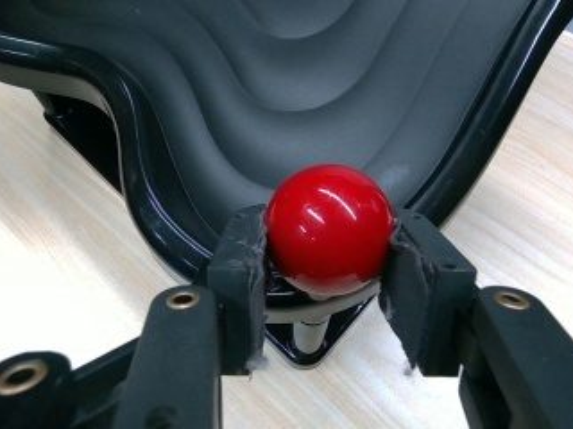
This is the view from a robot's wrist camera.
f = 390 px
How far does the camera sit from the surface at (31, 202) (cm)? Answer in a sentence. Looking through the camera, the surface at (31, 202) is about 26.4 cm away.
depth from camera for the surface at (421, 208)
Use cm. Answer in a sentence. The depth of the surface at (421, 208) is 11.6 cm.
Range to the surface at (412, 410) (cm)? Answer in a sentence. The depth of the surface at (412, 410) is 19.9 cm.
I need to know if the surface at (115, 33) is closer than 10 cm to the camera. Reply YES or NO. NO.
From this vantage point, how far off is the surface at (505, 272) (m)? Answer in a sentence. The camera sees the surface at (505, 272) at a depth of 0.236 m.
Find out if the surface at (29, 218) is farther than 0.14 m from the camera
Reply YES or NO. YES.
